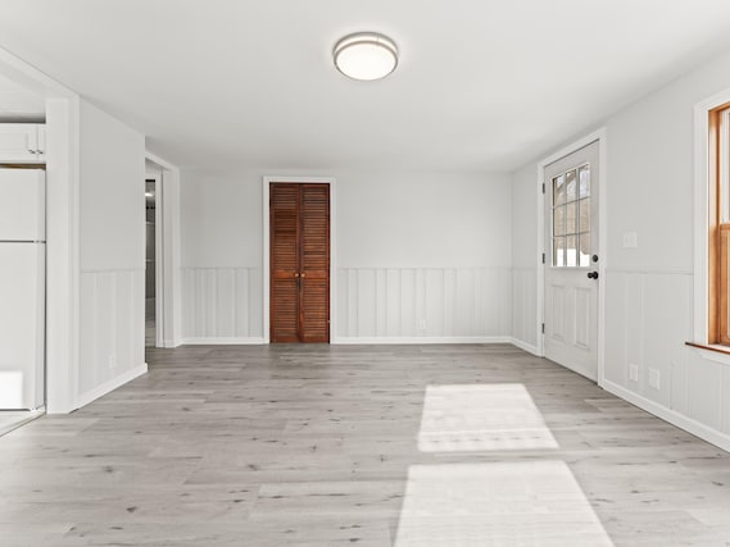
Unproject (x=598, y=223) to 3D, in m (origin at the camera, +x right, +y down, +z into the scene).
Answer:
(2.00, -0.43, 3.56)

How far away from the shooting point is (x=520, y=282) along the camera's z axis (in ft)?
17.3

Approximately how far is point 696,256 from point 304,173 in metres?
4.11

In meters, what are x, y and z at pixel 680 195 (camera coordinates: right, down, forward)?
(2.01, -0.50, 2.65)

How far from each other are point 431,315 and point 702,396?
10.5ft

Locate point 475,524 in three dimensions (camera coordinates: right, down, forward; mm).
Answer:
(437, 997, 1638)

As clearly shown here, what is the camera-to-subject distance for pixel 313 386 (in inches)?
138

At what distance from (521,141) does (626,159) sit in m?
1.09

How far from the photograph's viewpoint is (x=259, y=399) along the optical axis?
10.4 ft

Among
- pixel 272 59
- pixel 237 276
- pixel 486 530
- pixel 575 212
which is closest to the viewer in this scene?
pixel 486 530

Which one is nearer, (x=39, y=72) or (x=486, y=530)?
(x=486, y=530)

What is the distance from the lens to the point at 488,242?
5.52 metres

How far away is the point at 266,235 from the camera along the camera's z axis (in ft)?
17.4

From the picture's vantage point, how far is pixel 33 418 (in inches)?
108

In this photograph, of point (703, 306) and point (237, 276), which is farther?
point (237, 276)

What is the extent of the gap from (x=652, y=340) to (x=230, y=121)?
3.66 m

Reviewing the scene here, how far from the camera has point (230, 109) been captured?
3209mm

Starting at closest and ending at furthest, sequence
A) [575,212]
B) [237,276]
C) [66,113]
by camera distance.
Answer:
[66,113], [575,212], [237,276]

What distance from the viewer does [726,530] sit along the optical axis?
1602mm

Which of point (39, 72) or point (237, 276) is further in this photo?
point (237, 276)

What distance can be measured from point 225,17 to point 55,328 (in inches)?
92.7

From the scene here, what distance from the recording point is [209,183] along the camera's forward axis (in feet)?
17.4

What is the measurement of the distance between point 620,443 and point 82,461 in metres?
2.95
